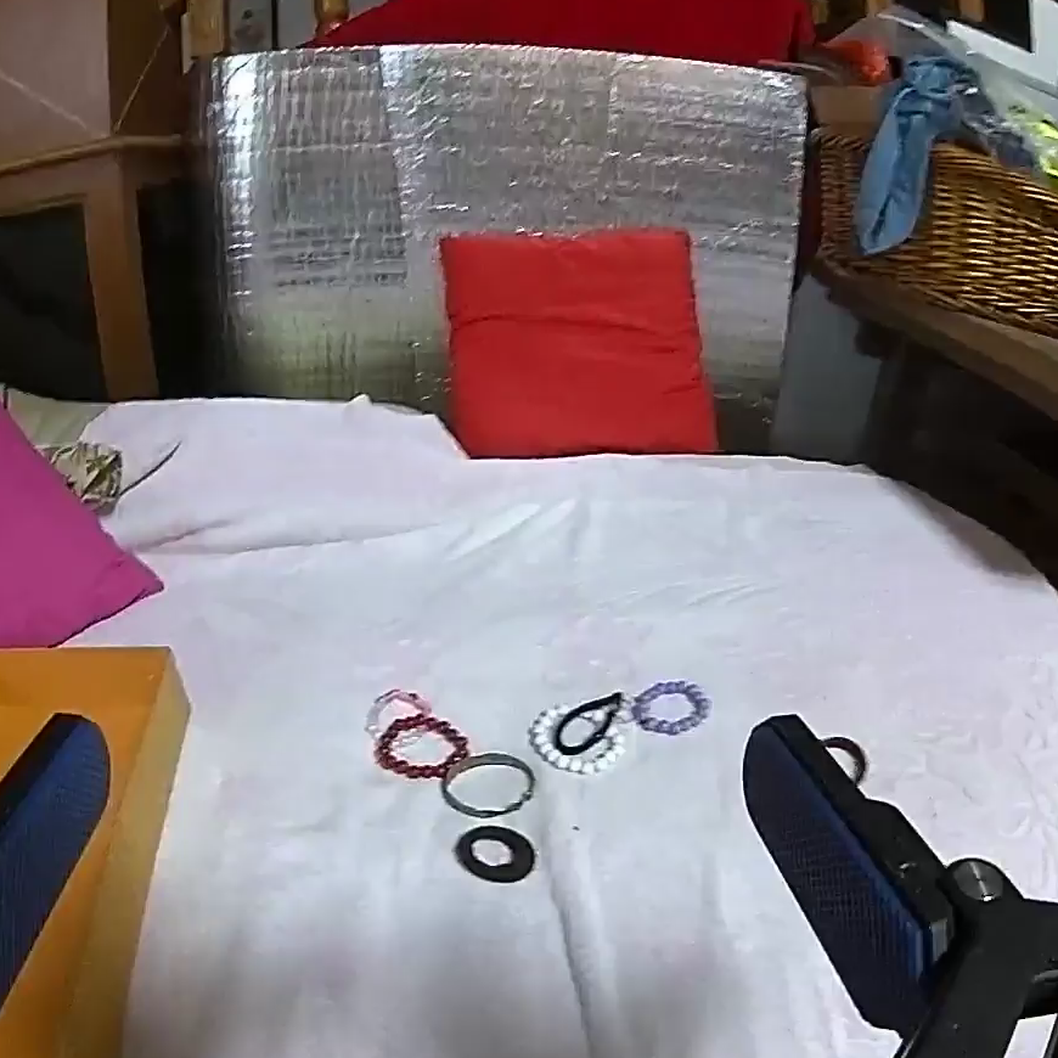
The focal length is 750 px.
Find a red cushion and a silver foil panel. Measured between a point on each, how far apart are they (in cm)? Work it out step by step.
Red cushion: at (574, 339), depth: about 105.2 cm
Silver foil panel: at (495, 158), depth: about 105.7 cm
Difference across the image: about 31.1 cm
Depth difference = 105.7 - 105.2 = 0.5 cm
Distance = sqrt(difference across the image^2 + depth difference^2) = sqrt(31.1^2 + 0.5^2) = 31.1 cm
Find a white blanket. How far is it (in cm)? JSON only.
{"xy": [541, 547], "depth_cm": 75.1}
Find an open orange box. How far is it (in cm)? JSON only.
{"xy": [135, 827], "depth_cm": 38.9}
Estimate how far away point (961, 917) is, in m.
0.06
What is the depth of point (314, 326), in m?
1.21
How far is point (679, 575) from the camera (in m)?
0.70
